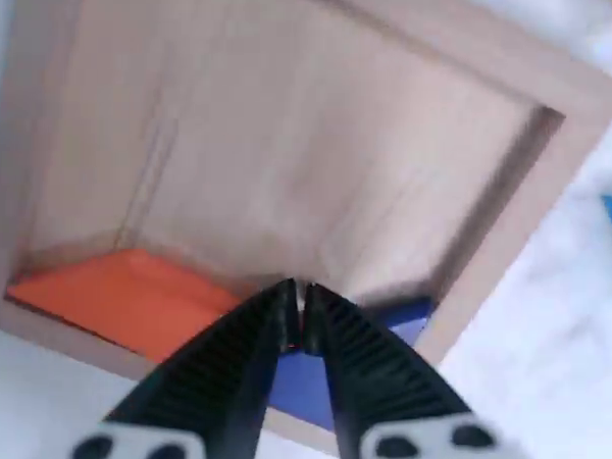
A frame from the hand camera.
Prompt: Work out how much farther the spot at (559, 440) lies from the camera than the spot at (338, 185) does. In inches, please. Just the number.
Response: 1.1

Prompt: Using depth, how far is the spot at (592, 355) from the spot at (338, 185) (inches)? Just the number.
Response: 3.5

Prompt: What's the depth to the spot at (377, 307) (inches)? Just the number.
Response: 4.9

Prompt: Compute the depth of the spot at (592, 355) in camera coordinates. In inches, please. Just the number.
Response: 5.1

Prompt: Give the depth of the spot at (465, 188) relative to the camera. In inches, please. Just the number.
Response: 4.4

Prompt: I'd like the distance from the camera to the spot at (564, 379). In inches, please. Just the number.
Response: 5.2

